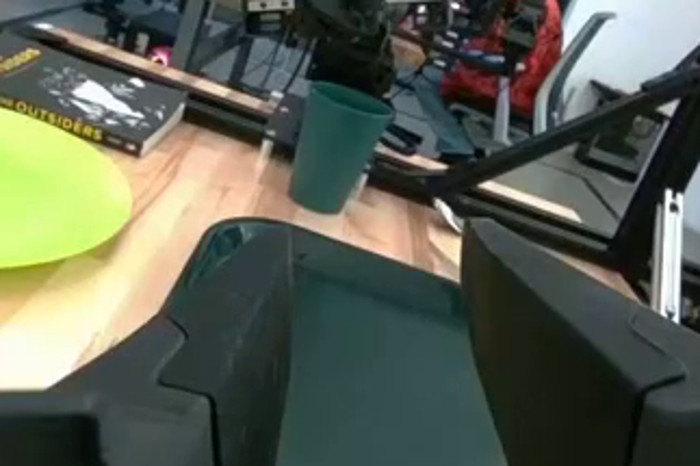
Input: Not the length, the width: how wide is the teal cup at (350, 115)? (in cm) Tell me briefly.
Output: Probably around 6.5 cm.
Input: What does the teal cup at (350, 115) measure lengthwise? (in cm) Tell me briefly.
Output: Roughly 11.8 cm.
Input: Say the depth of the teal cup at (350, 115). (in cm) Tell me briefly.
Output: It's about 62.0 cm away.
